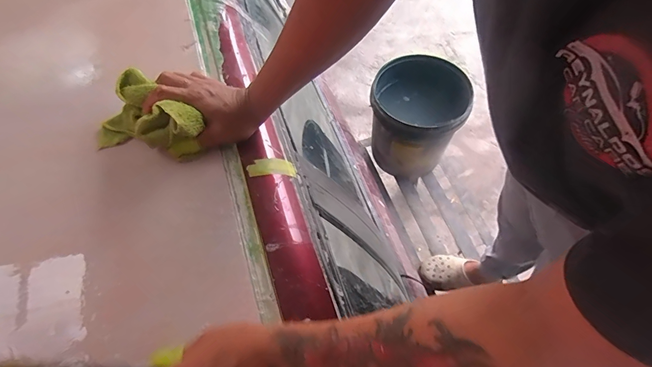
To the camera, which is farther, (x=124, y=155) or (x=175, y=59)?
(x=175, y=59)

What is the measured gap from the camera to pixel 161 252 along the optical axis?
418 millimetres

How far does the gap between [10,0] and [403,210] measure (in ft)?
6.134

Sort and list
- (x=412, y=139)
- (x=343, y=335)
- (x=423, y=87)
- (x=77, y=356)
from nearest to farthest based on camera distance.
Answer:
(x=343, y=335) → (x=77, y=356) → (x=412, y=139) → (x=423, y=87)

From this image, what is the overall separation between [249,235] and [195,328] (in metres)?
0.116

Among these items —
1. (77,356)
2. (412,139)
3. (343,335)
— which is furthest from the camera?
(412,139)

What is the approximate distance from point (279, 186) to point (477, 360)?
11.94 inches

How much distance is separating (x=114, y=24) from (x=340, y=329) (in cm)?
66.6

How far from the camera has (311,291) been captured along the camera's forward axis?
1.352ft

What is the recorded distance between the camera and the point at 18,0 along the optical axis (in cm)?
87.9

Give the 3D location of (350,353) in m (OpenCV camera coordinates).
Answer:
(0.019, 0.134, 0.294)

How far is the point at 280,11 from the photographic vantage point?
134.4 cm

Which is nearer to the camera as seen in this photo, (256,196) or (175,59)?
(256,196)

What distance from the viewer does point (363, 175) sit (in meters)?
1.058

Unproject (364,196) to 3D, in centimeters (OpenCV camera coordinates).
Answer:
(10.0, 3.4, 99.7)

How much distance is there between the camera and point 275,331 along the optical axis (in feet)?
1.065

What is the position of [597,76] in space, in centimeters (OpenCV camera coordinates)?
(13.4, -5.3, 19.4)

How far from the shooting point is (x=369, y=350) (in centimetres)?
29.1

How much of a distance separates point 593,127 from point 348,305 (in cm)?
32.2

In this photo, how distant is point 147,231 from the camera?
1.412ft

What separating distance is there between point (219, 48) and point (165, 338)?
0.442 m

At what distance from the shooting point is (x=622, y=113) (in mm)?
182

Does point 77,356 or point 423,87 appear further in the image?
point 423,87
